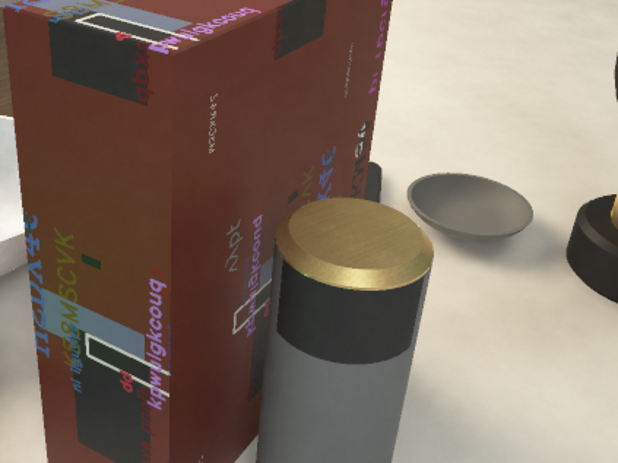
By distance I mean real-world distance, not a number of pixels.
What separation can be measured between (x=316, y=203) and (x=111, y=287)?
75 mm

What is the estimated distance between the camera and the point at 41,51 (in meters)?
0.23

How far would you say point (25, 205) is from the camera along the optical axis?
267mm

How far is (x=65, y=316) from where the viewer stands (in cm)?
28.3

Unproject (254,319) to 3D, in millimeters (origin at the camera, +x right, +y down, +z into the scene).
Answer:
(-22, 35, 319)

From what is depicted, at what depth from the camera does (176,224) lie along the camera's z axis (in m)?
0.24

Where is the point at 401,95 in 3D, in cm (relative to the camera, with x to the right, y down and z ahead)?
(8.5, -12.6, 74.1)

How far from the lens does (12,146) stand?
1.675 feet

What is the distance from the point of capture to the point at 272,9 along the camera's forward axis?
0.25 meters

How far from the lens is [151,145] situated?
0.23m

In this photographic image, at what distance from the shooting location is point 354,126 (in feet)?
1.14

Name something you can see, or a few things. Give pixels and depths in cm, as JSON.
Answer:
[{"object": "can", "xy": [336, 368], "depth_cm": 26.3}, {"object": "box", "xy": [180, 193], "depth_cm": 23.6}, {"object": "bowl", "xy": [469, 206], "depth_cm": 56.1}]
